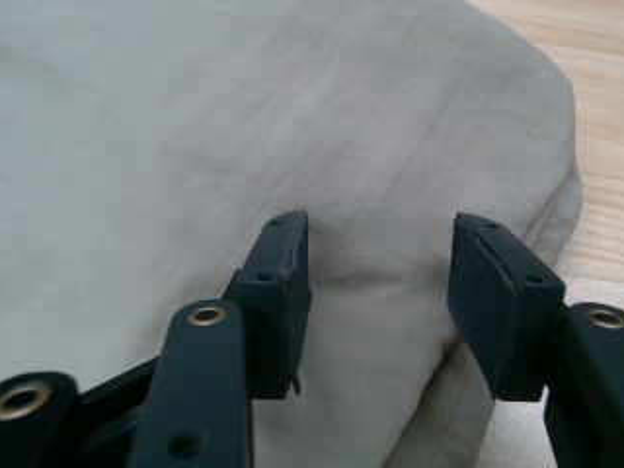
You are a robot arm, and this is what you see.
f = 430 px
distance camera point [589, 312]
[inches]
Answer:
around 2.6 in
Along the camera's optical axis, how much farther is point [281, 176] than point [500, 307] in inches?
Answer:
around 2.1 in
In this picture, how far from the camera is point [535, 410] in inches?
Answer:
around 4.1 in
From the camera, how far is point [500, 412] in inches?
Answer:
around 3.6 in
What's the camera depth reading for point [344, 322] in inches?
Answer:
around 4.0 in
